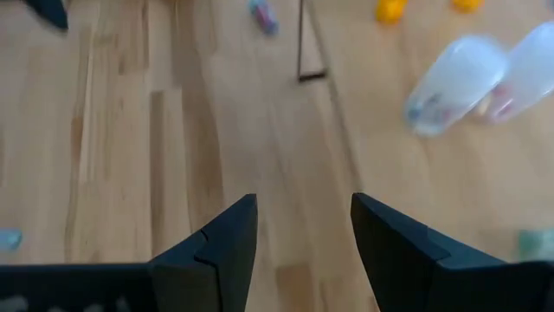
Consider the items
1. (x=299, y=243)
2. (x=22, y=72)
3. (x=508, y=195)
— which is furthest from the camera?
(x=22, y=72)

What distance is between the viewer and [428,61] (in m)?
0.215

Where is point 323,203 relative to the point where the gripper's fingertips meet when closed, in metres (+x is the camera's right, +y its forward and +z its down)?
(0.037, 0.216, 0.035)

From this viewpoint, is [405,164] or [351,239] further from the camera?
[351,239]

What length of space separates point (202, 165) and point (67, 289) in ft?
1.037

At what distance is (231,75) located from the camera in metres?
0.386

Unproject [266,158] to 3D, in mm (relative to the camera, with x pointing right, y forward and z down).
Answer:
(-20, 345, 2)

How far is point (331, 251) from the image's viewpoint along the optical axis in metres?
0.307

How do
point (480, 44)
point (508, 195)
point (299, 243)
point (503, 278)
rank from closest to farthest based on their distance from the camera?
point (503, 278) → point (480, 44) → point (508, 195) → point (299, 243)

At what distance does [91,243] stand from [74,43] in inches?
11.65

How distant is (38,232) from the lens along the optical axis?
317 mm

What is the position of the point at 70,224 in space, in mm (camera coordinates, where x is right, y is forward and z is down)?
(-245, 320, 78)

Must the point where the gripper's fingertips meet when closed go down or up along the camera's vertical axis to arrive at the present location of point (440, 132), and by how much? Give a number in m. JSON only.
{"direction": "up", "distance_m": 0.035}

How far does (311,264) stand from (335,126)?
0.556 feet

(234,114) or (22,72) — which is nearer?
(234,114)

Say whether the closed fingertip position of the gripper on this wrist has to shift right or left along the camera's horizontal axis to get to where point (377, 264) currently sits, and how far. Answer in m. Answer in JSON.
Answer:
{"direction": "right", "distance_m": 0.018}

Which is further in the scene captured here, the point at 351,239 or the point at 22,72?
the point at 22,72

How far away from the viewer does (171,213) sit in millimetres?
323

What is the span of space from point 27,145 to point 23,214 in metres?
0.091

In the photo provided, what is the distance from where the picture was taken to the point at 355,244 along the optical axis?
1.014ft

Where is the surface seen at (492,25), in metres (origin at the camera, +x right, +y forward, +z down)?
(0.171, 0.225, -0.106)

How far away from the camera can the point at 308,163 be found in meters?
0.342

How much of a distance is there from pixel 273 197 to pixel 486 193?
20.7 cm

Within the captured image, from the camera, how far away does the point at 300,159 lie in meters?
0.343

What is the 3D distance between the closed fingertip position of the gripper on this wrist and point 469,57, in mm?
115

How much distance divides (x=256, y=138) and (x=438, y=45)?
21.6 centimetres

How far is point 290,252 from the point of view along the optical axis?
307 mm
